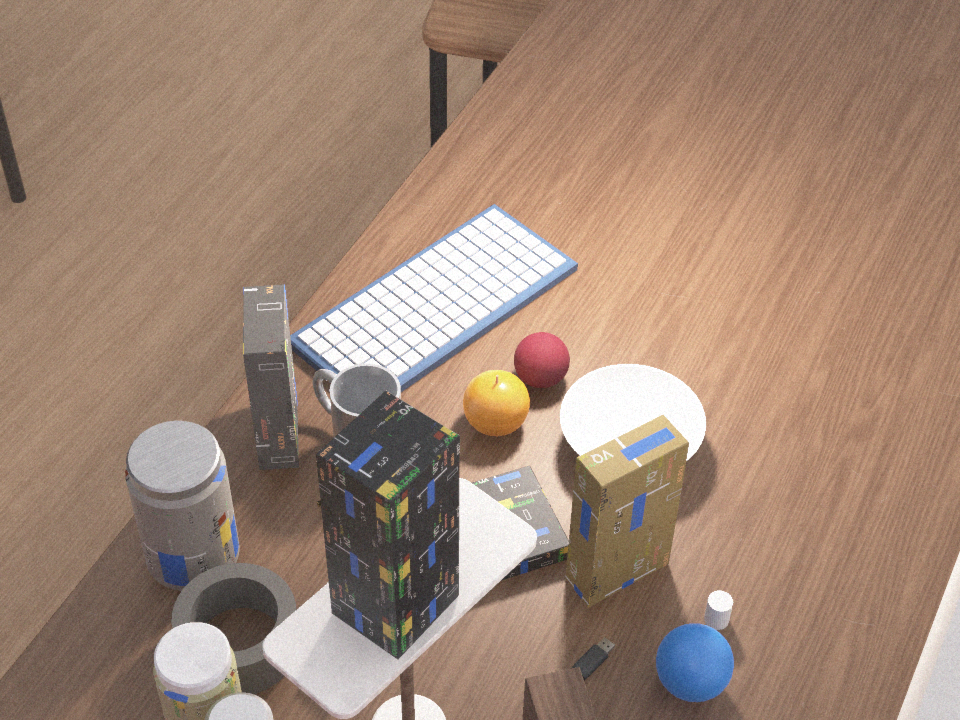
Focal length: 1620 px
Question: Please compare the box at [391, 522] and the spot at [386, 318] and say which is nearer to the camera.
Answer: The box at [391, 522].

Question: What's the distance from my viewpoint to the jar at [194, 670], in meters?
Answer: 1.25 m.

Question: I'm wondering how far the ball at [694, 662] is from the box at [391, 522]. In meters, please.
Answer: 0.41 m.

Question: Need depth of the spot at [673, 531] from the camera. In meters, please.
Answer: 1.47 m.

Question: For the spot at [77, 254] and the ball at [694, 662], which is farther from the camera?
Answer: The spot at [77, 254].

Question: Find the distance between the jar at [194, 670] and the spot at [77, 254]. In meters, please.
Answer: 1.73 m.

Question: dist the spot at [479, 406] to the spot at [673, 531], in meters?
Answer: 0.23 m.

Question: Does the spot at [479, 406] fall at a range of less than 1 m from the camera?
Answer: Nope.

